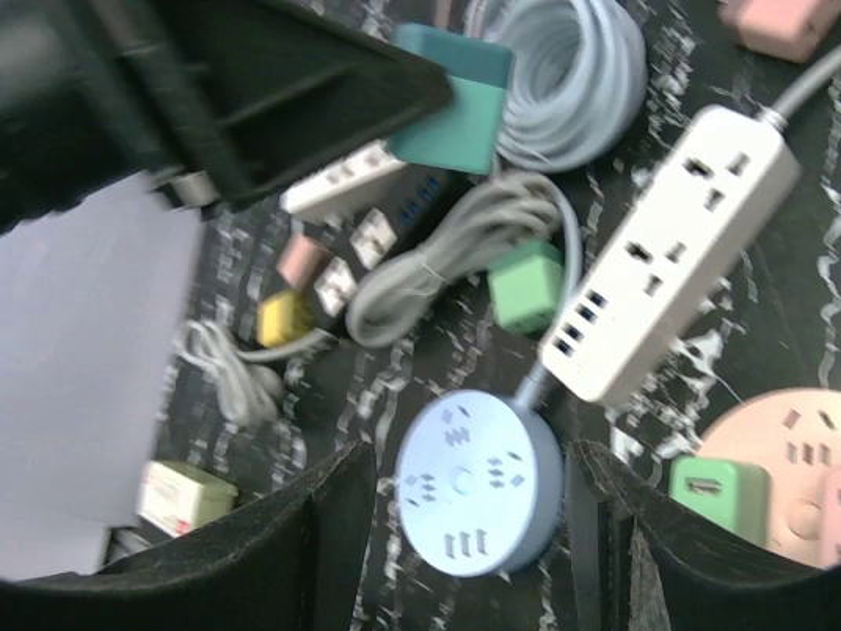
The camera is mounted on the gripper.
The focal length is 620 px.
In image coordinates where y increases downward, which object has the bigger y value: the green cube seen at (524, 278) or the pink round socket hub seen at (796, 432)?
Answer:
the pink round socket hub
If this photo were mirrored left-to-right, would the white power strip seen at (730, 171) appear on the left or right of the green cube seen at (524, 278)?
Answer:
left
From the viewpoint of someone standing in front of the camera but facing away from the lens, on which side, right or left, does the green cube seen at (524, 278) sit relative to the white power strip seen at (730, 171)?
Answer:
left
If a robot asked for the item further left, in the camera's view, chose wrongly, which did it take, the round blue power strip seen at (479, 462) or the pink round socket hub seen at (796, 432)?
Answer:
the pink round socket hub
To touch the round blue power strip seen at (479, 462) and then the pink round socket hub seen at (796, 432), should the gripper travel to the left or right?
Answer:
right
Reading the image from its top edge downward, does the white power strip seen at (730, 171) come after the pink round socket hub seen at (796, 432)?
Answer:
no
